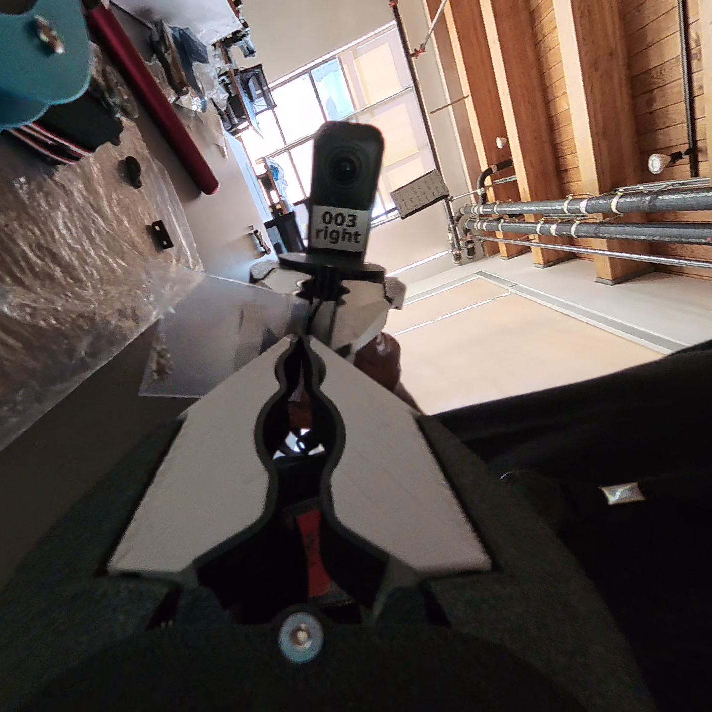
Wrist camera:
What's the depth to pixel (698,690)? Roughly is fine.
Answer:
about 18 centimetres
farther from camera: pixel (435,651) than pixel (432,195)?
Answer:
no
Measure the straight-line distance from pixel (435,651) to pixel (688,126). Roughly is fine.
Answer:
about 372 centimetres
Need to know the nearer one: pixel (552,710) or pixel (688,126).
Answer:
pixel (552,710)
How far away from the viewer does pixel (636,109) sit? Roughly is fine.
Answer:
about 330 centimetres
